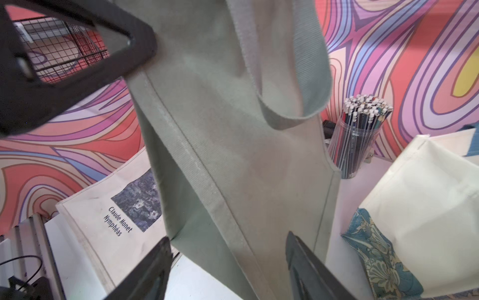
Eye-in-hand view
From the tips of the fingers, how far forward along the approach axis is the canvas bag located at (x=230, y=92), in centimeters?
8.1 centimeters.
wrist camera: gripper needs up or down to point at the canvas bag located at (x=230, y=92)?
Up.
